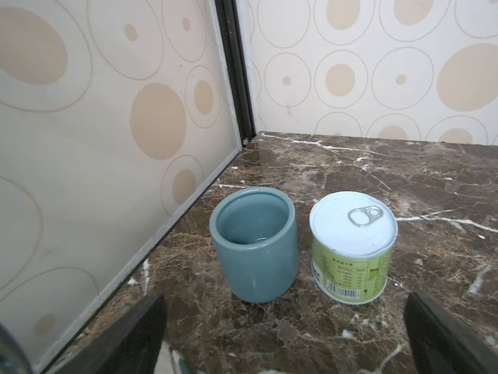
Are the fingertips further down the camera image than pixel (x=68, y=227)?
Yes.
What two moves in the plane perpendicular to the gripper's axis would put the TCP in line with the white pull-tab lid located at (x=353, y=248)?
You'd move 0.054 meters to the right and 0.051 meters down.
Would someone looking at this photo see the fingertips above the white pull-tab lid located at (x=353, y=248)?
No.
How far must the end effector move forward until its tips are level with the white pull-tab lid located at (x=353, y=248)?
0.081 meters along the approach axis.
